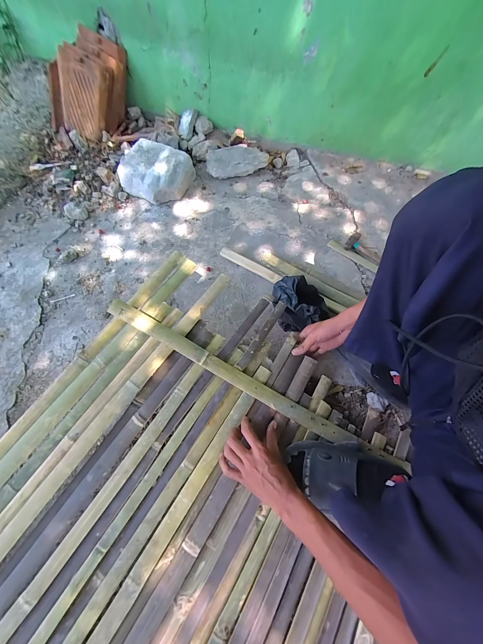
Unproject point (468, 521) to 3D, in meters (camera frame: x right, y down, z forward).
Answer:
(0.155, 0.137, 0.167)

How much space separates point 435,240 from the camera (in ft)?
0.855

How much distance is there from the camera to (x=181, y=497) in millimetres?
463

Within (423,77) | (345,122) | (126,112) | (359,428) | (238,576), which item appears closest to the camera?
(238,576)

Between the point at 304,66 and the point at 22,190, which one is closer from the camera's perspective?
the point at 304,66

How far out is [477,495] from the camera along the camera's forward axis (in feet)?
0.642

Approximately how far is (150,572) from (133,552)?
0.140 feet

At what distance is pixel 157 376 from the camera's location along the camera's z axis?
53.6 cm

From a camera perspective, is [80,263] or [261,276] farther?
[80,263]

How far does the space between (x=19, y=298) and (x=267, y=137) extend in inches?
43.64

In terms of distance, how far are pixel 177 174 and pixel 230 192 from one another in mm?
206

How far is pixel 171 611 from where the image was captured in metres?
0.415

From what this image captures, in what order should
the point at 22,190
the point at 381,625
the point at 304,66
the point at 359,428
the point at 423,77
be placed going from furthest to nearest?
the point at 22,190 → the point at 304,66 → the point at 423,77 → the point at 359,428 → the point at 381,625

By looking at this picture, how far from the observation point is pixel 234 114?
3.284ft

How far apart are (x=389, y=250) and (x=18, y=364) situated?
0.950 metres

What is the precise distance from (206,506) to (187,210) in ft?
3.019

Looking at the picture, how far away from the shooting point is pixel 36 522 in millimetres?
438

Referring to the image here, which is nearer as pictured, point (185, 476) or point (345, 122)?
point (185, 476)

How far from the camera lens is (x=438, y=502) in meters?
0.224

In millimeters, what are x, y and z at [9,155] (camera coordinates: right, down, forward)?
(-978, -703, 1020)

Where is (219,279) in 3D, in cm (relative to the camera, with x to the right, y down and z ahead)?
(-5.4, -10.9, 61.5)

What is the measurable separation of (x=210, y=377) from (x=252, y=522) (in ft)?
0.959

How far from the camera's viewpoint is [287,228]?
862mm
